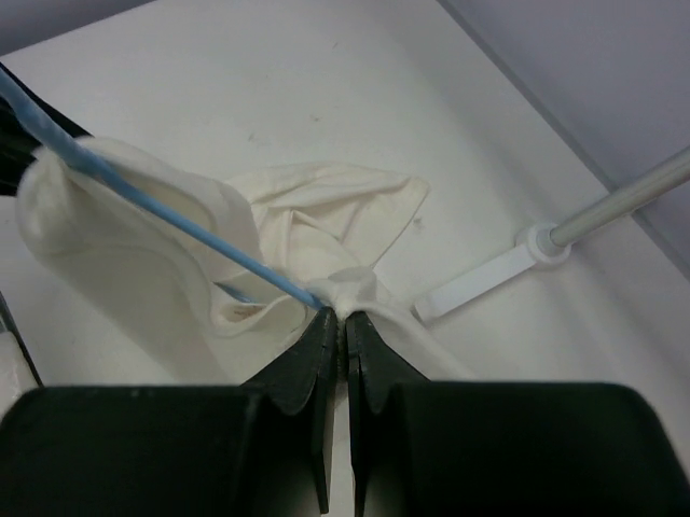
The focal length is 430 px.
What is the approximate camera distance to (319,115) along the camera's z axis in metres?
0.567

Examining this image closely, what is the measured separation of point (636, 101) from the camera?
1.691ft

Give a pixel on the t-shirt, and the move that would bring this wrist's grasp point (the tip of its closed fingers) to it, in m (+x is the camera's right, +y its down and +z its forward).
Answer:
(129, 248), offset (-0.074, -0.024, -0.002)

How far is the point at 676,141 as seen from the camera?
0.502 meters

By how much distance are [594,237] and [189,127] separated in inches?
21.38

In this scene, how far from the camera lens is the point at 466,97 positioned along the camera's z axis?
0.604 m

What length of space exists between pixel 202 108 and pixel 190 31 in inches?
5.24

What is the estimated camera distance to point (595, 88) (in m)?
0.548

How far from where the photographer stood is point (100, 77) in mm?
552

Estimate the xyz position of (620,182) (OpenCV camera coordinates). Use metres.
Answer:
(0.388, -0.103, 0.584)

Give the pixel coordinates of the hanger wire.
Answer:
[162, 207]

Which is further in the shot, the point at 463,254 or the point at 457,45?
the point at 457,45

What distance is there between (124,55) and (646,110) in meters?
0.673

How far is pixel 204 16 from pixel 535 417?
707mm

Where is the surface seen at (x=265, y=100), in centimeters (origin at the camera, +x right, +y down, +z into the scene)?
(-10.1, -20.9, 56.6)

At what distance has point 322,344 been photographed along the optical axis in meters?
0.106

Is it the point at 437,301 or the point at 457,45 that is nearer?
the point at 437,301

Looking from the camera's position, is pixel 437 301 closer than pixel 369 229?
Yes

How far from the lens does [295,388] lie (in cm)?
7.9
